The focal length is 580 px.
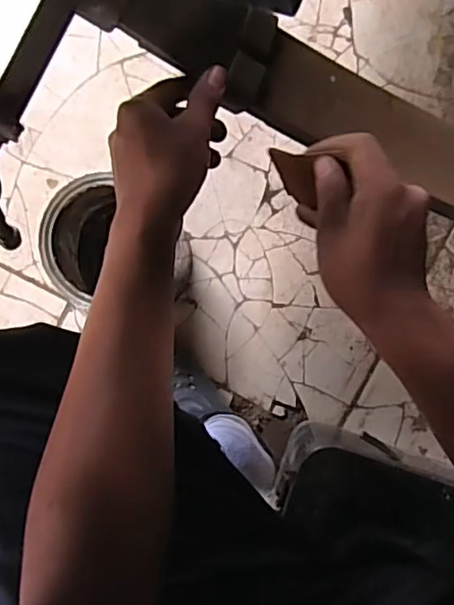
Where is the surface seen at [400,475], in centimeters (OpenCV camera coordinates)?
(16.1, 16.2, 52.3)

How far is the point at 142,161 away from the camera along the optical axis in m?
0.396

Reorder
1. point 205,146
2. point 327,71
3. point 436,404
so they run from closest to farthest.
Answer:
point 436,404, point 205,146, point 327,71

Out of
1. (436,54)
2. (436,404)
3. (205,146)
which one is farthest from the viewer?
(436,54)

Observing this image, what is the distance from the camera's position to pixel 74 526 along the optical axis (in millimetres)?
307

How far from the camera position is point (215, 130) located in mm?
471

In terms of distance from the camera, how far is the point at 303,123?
49.8 cm

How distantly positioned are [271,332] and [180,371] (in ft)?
0.440

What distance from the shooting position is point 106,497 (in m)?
0.319

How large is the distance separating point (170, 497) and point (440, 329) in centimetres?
20.1

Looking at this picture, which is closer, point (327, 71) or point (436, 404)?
point (436, 404)

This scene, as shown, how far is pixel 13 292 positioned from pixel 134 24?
0.464m

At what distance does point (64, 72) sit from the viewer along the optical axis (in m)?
0.821

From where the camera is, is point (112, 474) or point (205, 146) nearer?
point (112, 474)

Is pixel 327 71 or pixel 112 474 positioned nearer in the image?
pixel 112 474

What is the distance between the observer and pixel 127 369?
35.5 cm

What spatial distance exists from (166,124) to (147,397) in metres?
0.182

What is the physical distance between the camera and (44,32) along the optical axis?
0.406 meters

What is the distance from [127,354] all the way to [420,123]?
32.7 centimetres

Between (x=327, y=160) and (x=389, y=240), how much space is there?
8.3cm

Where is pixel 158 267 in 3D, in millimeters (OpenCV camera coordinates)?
(-45, -21, 388)

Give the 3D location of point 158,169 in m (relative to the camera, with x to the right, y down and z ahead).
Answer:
(-0.045, -0.084, 0.392)

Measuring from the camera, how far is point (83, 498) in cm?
31.5
